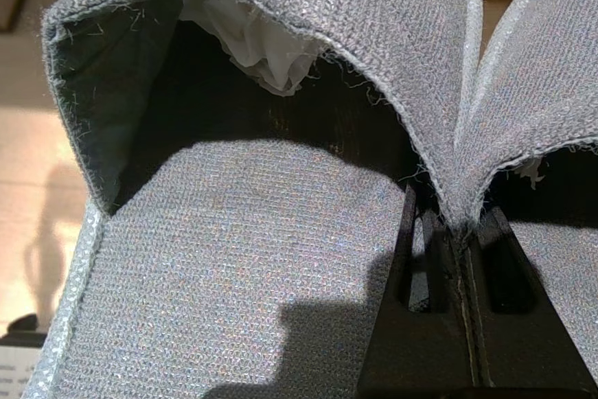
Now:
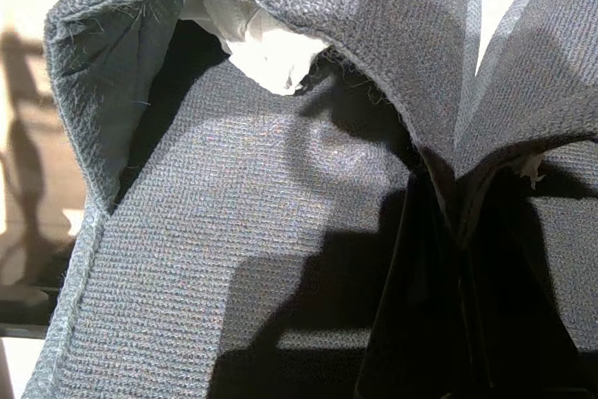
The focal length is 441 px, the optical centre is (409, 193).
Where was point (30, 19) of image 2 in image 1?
hidden
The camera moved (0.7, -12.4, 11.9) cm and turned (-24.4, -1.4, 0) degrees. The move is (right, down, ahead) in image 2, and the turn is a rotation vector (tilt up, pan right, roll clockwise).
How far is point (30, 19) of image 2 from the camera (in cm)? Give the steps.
In image 1: hidden, so can't triangulate
Depth ~ 48.0 cm
